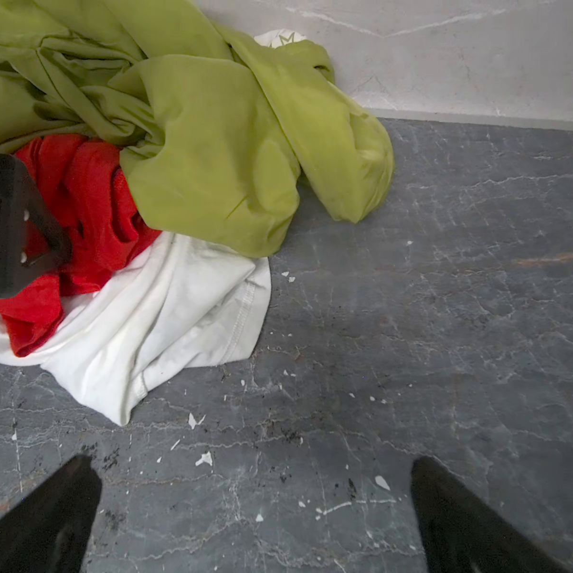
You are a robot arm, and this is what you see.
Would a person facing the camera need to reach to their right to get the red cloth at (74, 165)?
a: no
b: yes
b

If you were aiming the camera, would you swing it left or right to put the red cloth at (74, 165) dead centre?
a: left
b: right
a

